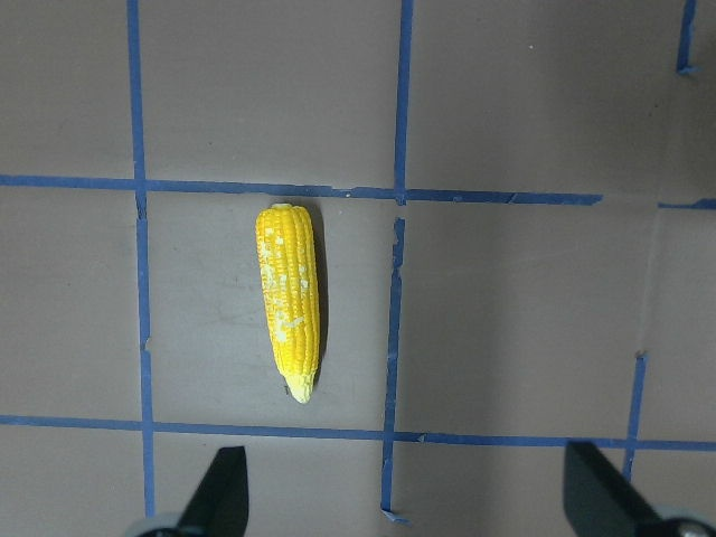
Input: Check whether the width of the corn at (284,232) is under 10 cm.
Output: Yes
